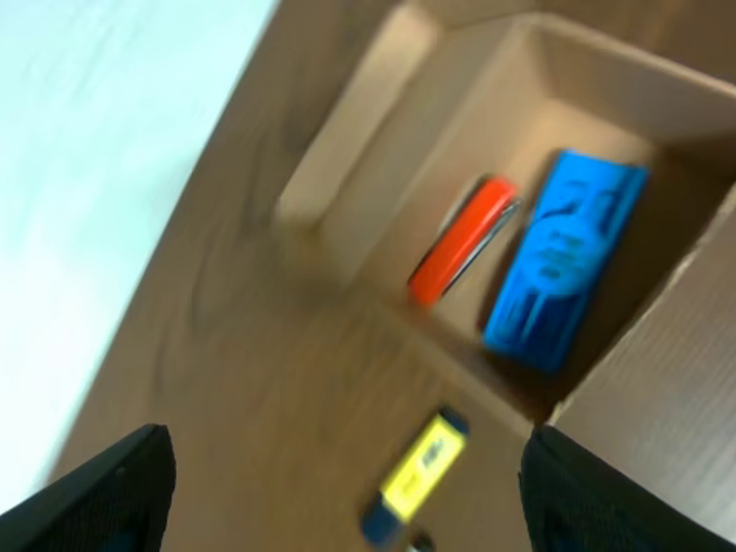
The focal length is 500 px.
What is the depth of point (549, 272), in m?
0.32
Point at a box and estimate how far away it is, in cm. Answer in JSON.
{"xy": [525, 86], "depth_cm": 31.5}
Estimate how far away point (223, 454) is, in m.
0.46
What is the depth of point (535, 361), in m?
0.32
